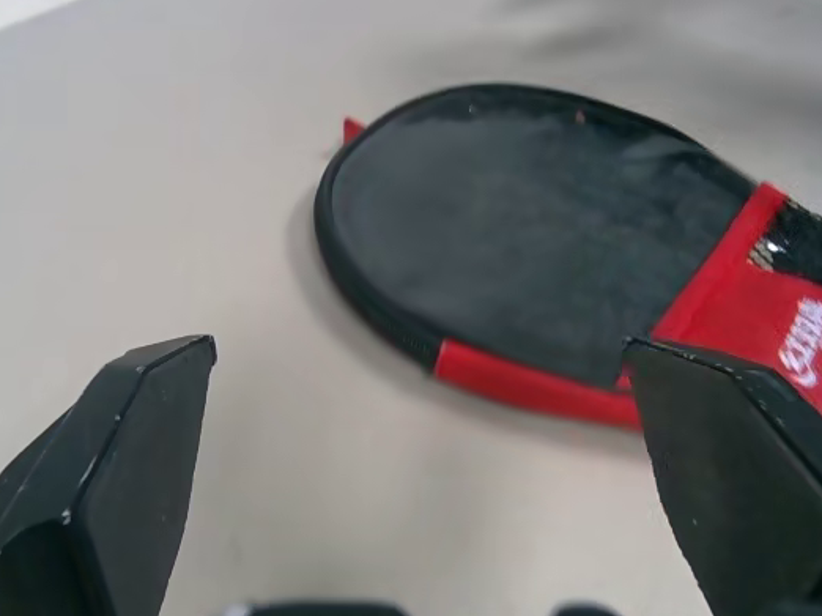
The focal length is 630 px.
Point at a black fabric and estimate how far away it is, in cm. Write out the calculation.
Location: (533, 222)
Edges: (332, 161), (691, 274)
Size in pixels = √((691 - 332)² + (274 - 161)²) = 376 px
Real size ≈ 14.6 cm
Distance = focal length · real size / size in pixels = 630 · 14.6 / 376 = 24.5 cm
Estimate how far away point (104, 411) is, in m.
0.070
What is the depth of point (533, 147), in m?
0.270
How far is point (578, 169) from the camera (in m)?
0.261
